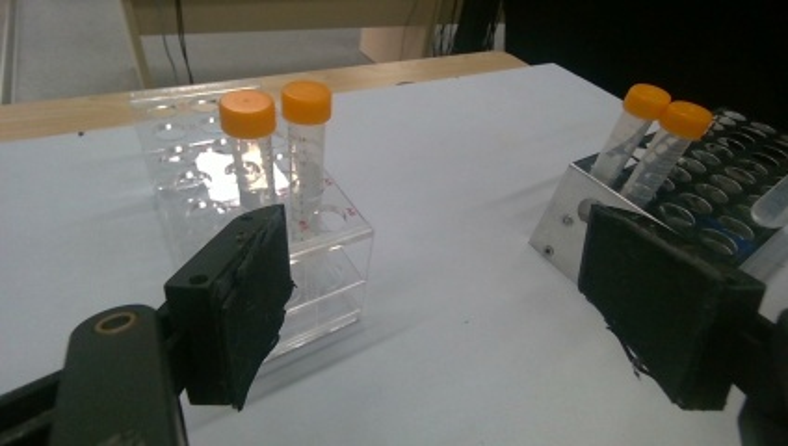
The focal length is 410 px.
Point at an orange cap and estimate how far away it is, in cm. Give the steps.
Pixel: (248, 116)
Endpoints: (220, 114), (274, 114)
Span in the image = 274 - 220 = 54 px
Real span: about 2.0 cm
Depth = focal length * real span / span in the image = 410 * 2.0 / 54 = 15.2 cm
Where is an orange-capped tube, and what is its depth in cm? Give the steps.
Pixel: (647, 99)
Endpoints: (594, 175), (655, 88)
Span in the image = sqrt((655 - 594)^2 + (175 - 88)^2) = 106 px
Real span: about 5.7 cm
Depth = focal length * real span / span in the image = 410 * 5.7 / 106 = 22.0 cm
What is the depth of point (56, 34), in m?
1.935
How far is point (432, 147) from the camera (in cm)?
38.1
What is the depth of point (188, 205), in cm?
18.3
